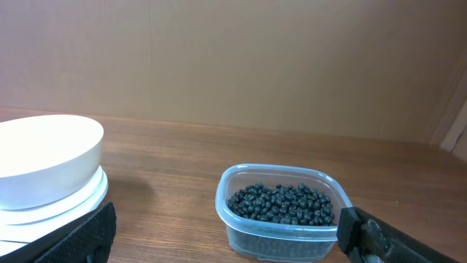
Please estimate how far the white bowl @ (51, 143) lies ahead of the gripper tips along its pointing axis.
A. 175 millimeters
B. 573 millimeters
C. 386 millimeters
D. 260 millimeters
D. 260 millimeters
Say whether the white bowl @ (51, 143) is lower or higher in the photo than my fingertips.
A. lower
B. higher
B. higher
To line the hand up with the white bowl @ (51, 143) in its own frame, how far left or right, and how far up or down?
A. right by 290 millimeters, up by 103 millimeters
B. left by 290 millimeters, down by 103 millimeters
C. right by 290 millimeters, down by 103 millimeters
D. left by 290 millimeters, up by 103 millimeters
B. left by 290 millimeters, down by 103 millimeters
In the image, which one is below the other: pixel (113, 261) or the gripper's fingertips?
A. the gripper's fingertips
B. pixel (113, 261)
B. pixel (113, 261)
